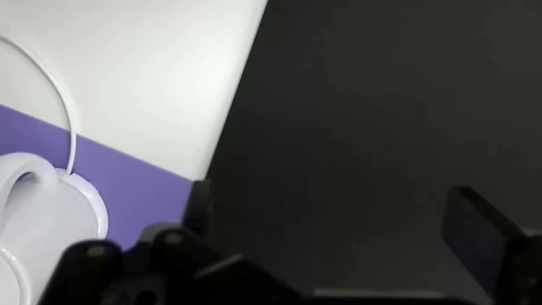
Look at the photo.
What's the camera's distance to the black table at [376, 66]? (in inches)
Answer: The black table at [376, 66] sits about 19.5 inches away.
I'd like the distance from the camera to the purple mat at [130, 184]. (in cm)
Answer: Maybe 55.6 centimeters.
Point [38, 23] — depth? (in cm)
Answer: Depth: 50.5 centimeters.
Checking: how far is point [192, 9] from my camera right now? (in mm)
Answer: Its depth is about 491 millimeters.
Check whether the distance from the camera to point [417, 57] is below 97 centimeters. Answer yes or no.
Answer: Yes.
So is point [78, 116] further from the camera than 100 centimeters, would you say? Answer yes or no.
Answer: No.
